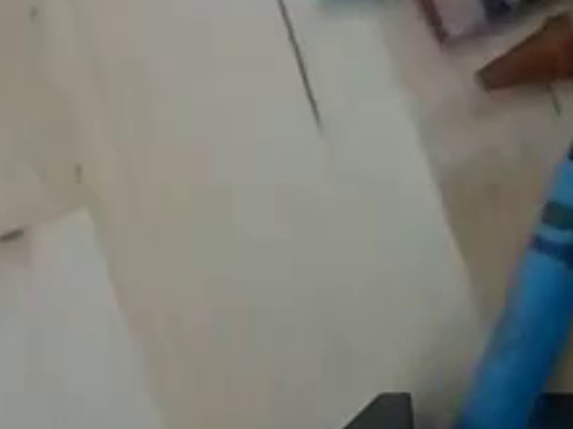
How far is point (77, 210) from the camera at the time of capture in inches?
4.09

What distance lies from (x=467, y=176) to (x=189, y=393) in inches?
1.59

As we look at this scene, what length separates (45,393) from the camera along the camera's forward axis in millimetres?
105

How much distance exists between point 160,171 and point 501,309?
42mm

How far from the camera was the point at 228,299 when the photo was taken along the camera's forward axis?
3.88 inches

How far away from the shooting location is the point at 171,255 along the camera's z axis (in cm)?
10.1

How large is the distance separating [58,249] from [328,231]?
33 mm

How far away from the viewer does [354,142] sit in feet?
0.312

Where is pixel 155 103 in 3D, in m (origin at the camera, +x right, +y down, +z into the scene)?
(-0.014, -0.012, 0.101)

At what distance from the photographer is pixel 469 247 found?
0.092 meters

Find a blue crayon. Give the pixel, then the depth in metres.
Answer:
[519, 341], 0.088 metres

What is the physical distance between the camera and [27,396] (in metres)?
0.105

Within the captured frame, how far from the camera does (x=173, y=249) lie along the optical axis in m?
0.101

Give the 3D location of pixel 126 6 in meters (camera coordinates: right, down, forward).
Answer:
(-0.018, -0.024, 0.102)

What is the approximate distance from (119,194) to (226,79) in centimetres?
1.8
